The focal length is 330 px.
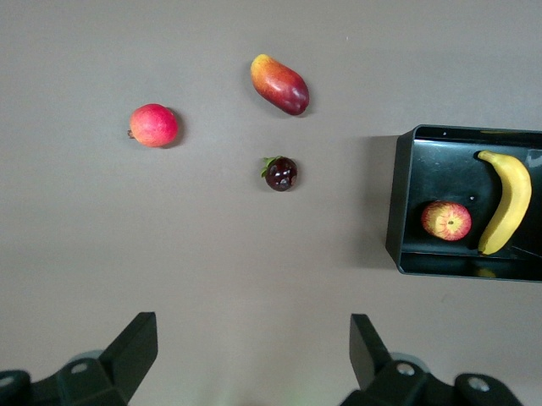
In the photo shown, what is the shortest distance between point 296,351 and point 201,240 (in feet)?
0.992

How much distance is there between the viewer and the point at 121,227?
0.651 meters

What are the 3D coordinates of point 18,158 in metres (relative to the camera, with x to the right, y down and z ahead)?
(-0.500, -0.094, 0.637)

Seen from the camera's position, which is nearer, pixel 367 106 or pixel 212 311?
pixel 367 106

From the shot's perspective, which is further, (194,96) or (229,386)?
(229,386)

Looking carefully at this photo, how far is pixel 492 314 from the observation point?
650 millimetres

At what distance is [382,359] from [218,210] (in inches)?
21.44

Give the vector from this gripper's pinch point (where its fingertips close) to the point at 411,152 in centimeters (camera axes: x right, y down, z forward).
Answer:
(22.4, -14.6, 34.3)

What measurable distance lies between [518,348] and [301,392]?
0.451 metres

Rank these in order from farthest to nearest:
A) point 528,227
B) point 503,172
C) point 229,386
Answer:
point 229,386
point 528,227
point 503,172

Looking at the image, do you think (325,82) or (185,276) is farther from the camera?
(185,276)

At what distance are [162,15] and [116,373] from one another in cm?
63.6

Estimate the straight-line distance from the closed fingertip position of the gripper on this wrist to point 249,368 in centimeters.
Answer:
59.7

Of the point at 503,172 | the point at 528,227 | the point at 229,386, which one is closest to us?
the point at 503,172

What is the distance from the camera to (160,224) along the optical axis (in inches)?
25.48

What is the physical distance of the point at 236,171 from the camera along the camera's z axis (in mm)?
624

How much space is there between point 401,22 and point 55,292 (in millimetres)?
853

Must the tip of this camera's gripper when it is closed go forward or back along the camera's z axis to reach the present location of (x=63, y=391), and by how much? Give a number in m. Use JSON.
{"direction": "back", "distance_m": 0.070}

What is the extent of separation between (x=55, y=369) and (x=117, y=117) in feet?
1.846

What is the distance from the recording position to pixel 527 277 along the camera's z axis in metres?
0.539

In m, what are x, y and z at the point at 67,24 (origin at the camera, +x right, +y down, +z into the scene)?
(-0.377, -0.334, 0.594)

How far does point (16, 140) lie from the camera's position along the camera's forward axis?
0.632m

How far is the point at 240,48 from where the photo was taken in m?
0.588

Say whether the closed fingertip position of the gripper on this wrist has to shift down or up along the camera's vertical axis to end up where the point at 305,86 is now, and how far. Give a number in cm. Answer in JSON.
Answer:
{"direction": "up", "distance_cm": 26.7}

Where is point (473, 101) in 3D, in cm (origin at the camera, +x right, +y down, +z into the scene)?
(36.2, -19.1, 58.8)

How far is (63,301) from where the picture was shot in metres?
0.683

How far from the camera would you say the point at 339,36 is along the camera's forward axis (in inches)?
22.79
